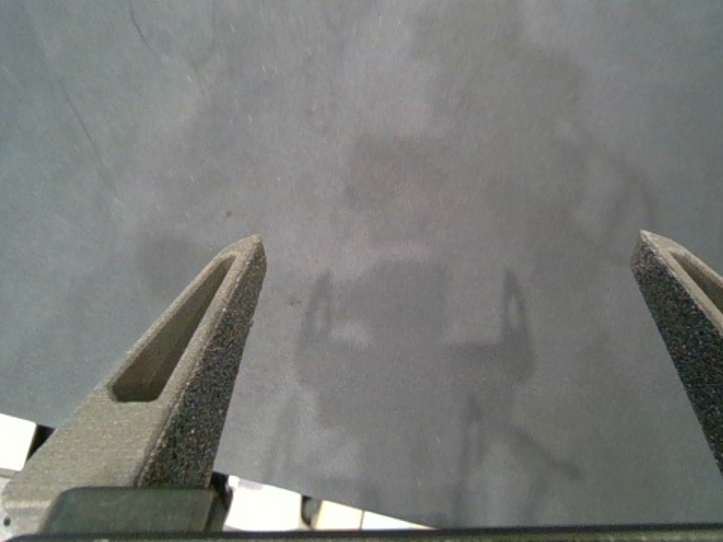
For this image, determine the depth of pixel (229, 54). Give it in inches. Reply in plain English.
Looking through the camera, pixel (229, 54) is about 10.7in away.
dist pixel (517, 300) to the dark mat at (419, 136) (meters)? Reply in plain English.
A string stretched from pixel (517, 300) to the dark mat at (419, 136) would measure 0.106m.
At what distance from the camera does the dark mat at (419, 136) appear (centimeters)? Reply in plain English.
In camera coordinates, the dark mat at (419, 136) has a depth of 26.7cm.
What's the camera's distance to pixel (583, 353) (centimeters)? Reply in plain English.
The camera sees pixel (583, 353) at a depth of 26.6cm.
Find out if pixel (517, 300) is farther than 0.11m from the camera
Yes.
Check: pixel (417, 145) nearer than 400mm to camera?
Yes.
